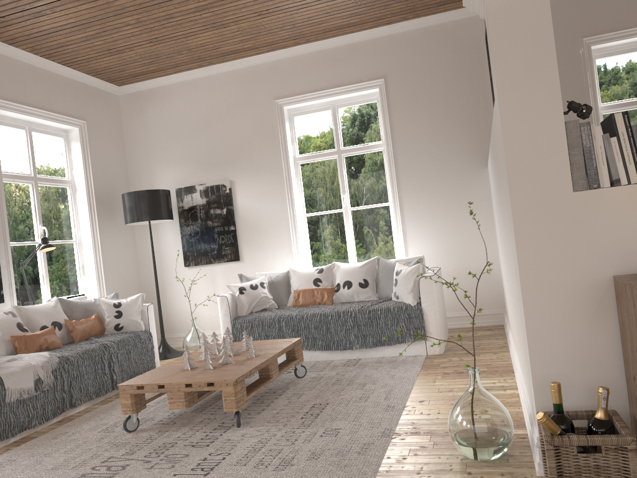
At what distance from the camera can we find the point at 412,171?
5.59m

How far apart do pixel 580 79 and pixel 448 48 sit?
4.12 ft

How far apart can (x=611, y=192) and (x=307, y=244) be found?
424 centimetres

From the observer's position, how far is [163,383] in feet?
10.5

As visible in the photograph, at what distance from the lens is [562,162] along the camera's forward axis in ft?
6.94

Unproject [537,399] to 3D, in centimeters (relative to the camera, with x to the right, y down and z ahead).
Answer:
(86, 63, 216)

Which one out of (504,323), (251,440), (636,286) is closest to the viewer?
(636,286)

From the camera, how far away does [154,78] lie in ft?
20.7

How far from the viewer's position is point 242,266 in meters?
6.15

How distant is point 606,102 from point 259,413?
433 centimetres

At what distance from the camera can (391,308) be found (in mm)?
4523

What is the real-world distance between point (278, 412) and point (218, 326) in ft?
9.93

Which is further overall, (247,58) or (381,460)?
(247,58)

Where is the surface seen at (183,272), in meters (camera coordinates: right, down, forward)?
(-1.56, 0.39, 6.36)

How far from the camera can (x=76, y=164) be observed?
5873 mm

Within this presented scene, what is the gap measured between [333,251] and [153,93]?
9.17 ft

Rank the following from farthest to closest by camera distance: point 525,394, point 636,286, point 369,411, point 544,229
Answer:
point 369,411 > point 525,394 > point 544,229 > point 636,286

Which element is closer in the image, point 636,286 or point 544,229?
point 636,286

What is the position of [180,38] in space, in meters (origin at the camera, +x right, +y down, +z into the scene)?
(-1.32, -1.91, 5.27)

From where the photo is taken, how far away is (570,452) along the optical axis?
1.83 metres

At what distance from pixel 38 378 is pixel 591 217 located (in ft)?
11.1

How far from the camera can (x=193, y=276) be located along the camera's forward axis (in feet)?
20.8

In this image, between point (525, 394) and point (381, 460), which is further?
point (525, 394)
